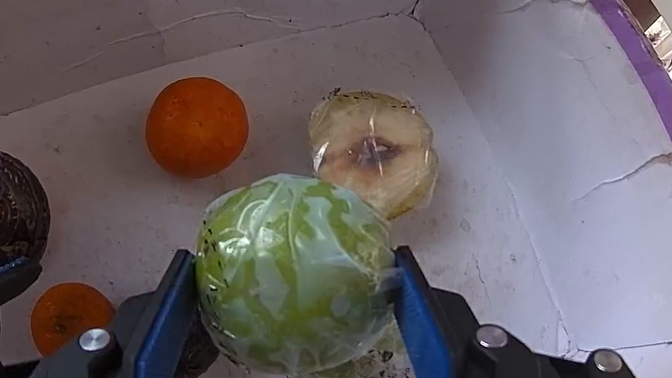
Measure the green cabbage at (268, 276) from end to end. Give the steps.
Actual span ≈ 5.0 cm
Edge pixels: (194, 276), (390, 276)
Apparent span = 390 - 194 = 196 px
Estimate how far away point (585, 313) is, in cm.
17.6
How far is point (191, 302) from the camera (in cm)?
10.6
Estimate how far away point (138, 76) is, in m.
0.207
